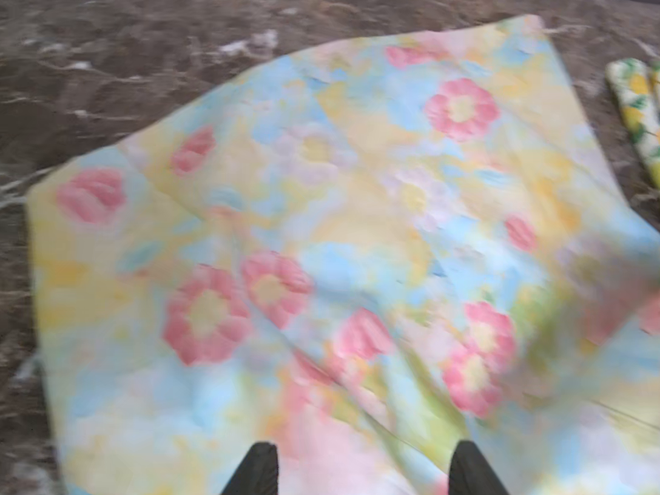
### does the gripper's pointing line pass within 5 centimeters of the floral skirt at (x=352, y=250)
yes

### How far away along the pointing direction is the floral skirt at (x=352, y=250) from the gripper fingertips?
16.5 centimeters

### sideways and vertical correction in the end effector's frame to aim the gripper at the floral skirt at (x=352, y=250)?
left by 0.3 centimeters and down by 3.5 centimeters

